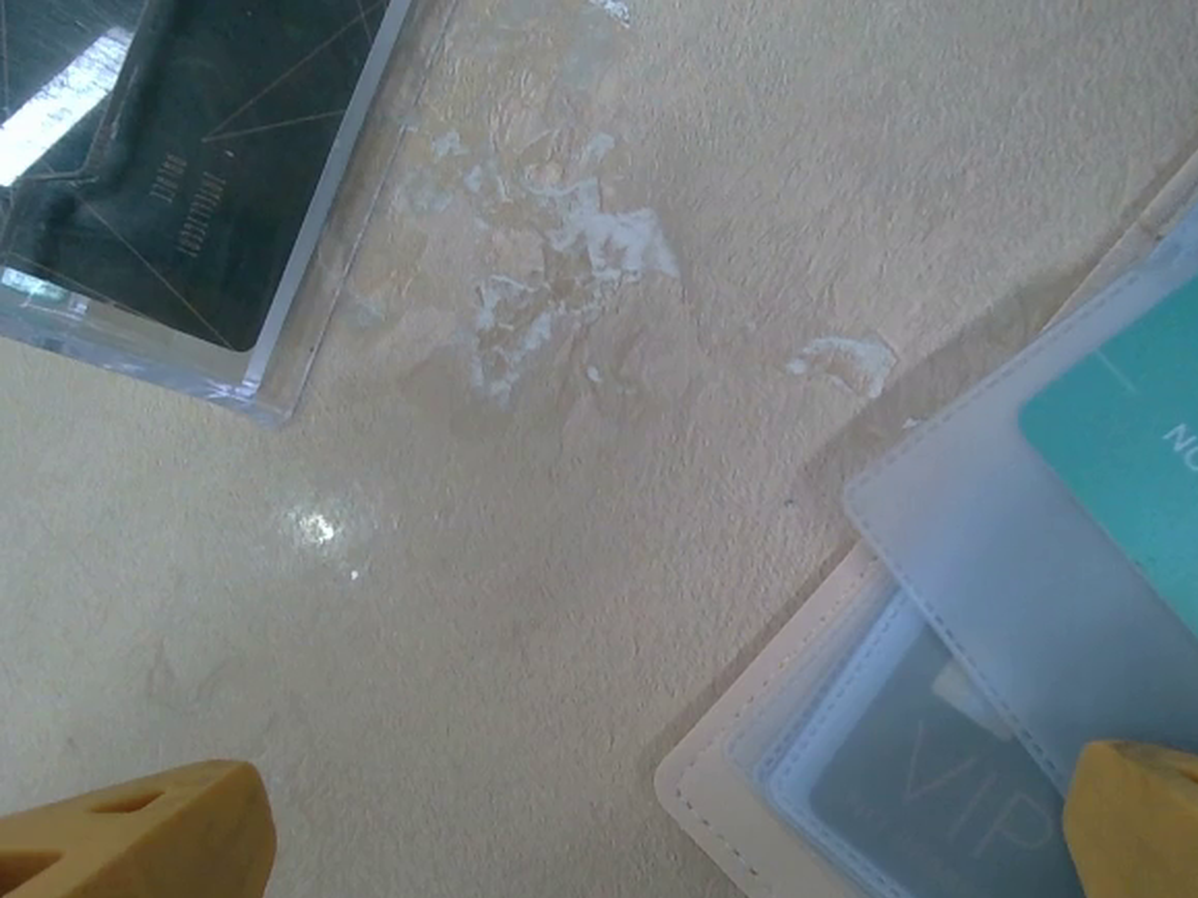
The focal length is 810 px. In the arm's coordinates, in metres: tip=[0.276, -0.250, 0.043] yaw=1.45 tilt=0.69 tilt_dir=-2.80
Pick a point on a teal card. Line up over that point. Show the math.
Teal card: pixel (1184, 433)
Spot straight below the gripper: (722, 750)
Gap right in the image ≈ 0.060 m
Gap up in the image ≈ 0.040 m
Image right, in the arm's axes = (cos(yaw), sin(yaw)) = (cos(1.45), sin(1.45)) = (0.121, 0.993)
Image up, in the arm's axes = (-sin(yaw), cos(yaw)) = (-0.993, 0.121)
Move = gap right * image right + gap up * image up = 0.060 * (0.121, 0.993) + 0.040 * (-0.993, 0.121) = (-0.032, 0.064) m
New position = tip + move = (0.276, -0.250) + (-0.032, 0.064) = (0.244, -0.186) m
Length of the move = sqrt((-0.032)^2 + 0.064^2) = 0.072 m
Lined up before moving (within 0.02 m)? 0.072 >= 0.02, so no
